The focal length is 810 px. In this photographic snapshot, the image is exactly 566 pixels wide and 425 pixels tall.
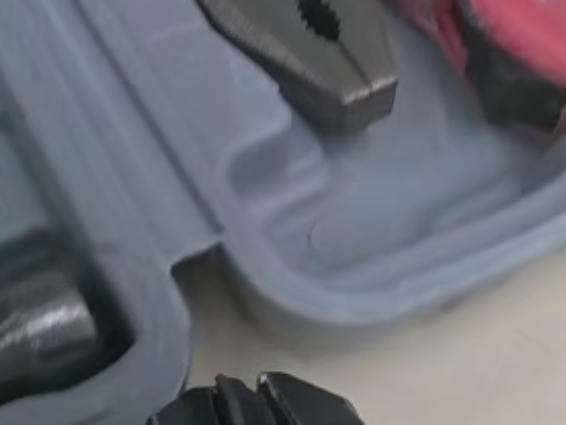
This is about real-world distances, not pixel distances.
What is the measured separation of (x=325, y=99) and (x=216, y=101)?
16 mm

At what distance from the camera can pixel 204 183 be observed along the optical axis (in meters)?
0.109

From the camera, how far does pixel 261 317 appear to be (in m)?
0.105

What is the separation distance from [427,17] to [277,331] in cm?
5.9

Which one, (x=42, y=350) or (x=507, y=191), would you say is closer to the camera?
(x=42, y=350)

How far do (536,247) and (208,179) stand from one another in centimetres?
4.4

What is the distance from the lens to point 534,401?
0.113m

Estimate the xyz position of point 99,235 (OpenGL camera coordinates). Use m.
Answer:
(-0.023, -0.003, -0.101)

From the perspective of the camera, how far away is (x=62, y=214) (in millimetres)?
106

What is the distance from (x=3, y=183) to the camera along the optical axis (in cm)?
11.1

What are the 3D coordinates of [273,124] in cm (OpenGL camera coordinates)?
(-0.2, 1.2, -11.7)

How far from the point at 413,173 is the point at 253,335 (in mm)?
33

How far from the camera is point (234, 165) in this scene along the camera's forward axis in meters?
0.114

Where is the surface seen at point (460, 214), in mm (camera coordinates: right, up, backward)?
(25, -1, -118)

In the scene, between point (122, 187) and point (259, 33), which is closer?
point (122, 187)

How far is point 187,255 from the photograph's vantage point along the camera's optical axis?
0.103 m

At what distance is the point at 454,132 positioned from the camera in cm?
12.6

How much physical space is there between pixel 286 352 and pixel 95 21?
0.183ft

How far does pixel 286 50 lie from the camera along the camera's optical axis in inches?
4.92
